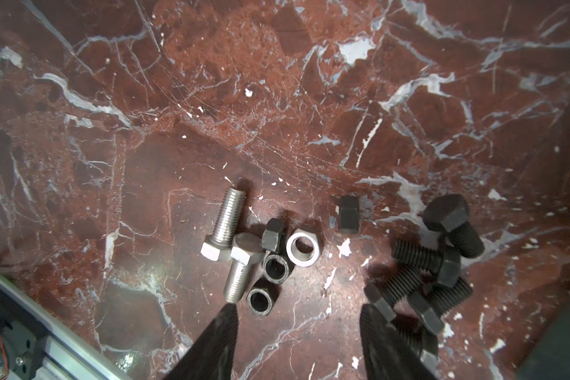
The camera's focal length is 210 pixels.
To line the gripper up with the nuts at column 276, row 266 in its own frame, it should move 0.017 m to the left and 0.033 m down.
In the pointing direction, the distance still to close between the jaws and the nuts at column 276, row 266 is 0.059 m.
